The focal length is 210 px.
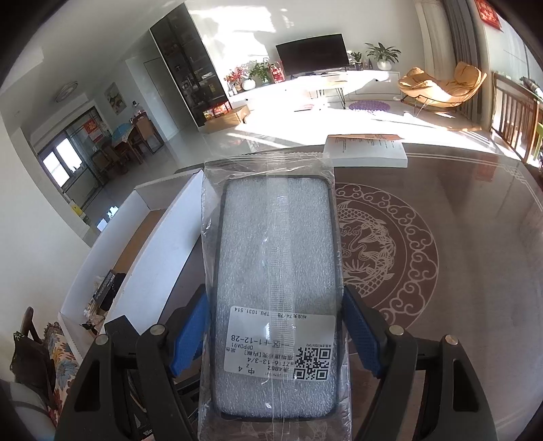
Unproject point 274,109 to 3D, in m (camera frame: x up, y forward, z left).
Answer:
(1.722, 2.558, 0.000)

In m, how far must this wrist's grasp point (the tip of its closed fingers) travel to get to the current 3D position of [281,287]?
0.019

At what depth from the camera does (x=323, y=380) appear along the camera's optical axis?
8.8cm

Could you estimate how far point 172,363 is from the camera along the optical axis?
0.061 m

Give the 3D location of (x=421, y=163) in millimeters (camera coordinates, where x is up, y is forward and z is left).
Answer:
(169, 398, -358)

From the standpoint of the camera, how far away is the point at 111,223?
0.497 metres

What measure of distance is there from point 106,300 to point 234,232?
49.4cm

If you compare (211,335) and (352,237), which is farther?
(352,237)

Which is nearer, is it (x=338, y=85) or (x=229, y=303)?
(x=229, y=303)

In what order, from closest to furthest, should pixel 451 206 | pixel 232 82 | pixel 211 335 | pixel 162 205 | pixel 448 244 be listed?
pixel 211 335
pixel 448 244
pixel 451 206
pixel 162 205
pixel 232 82

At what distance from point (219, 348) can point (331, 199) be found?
11.7 cm

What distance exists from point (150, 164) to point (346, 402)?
4.006 meters

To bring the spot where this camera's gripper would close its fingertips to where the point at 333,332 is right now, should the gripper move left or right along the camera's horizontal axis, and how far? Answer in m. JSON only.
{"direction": "right", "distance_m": 0.030}

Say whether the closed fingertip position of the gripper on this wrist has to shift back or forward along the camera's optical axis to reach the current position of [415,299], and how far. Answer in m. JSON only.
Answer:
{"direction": "forward", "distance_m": 0.104}

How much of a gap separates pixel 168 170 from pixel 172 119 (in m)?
2.309

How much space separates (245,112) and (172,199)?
103.71 inches

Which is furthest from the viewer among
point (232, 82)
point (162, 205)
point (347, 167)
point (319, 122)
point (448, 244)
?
point (232, 82)

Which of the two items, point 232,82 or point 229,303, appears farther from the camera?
point 232,82

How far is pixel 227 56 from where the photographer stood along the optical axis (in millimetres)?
2210

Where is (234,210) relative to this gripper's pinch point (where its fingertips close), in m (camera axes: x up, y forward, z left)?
(0.051, 0.007, 0.028)

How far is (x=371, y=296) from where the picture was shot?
0.261m

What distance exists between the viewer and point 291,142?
180.1 cm

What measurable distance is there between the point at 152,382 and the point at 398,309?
0.286 meters

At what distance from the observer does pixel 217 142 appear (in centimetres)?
247.1

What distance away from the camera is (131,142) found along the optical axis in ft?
10.566

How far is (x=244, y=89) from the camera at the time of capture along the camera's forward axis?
2.505 meters

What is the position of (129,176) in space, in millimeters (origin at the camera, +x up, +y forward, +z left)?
(1107, 3273, 2843)
